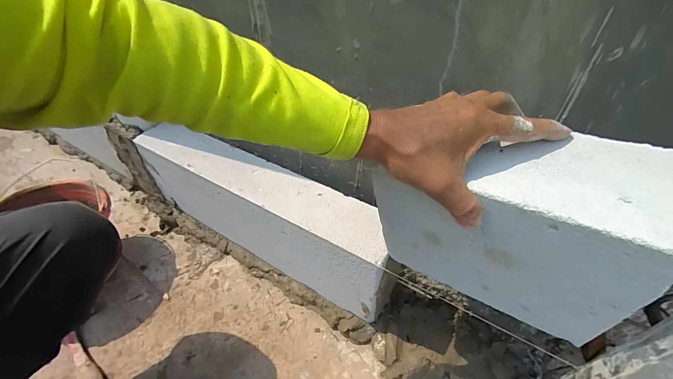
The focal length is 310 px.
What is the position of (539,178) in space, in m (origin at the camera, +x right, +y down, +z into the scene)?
(0.161, -0.009, 0.246)

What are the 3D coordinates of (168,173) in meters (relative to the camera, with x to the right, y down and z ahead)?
(-0.367, -0.035, 0.675)

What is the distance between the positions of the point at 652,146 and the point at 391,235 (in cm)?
24.5

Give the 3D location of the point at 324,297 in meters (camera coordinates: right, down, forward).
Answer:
(-0.023, 0.213, 0.611)

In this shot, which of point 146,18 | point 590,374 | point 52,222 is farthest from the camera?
point 52,222

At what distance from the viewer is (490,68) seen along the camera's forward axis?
32.1 cm

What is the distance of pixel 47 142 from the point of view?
43.49 inches

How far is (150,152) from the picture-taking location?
26.30 inches

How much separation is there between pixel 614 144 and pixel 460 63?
0.521ft

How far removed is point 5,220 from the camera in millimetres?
353

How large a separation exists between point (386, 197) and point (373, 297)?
0.793 ft

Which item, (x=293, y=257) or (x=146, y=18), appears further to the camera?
(x=293, y=257)

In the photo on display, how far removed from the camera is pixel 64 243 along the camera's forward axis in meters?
0.356

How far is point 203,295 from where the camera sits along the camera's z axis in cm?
65.5

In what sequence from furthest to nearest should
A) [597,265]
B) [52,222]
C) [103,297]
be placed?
[103,297] > [52,222] > [597,265]

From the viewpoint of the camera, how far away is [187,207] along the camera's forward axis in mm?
759

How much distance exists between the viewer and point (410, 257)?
399 mm

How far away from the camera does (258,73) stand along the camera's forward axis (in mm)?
228

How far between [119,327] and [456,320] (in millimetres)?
644

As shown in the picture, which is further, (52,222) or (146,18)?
(52,222)

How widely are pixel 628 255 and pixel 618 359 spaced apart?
13.9 centimetres

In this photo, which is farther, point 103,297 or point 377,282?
point 103,297

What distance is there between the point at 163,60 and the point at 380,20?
0.793 feet
